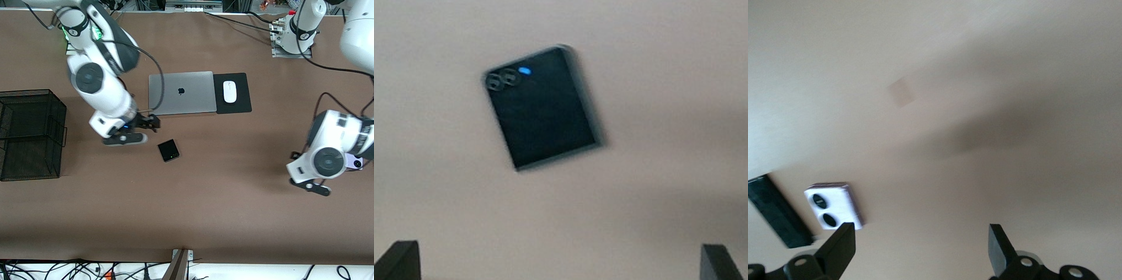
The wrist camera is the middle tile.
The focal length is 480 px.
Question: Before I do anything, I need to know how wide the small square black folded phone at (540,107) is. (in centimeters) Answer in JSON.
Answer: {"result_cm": 7.3}

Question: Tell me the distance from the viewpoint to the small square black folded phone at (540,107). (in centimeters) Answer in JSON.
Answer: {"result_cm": 36.3}

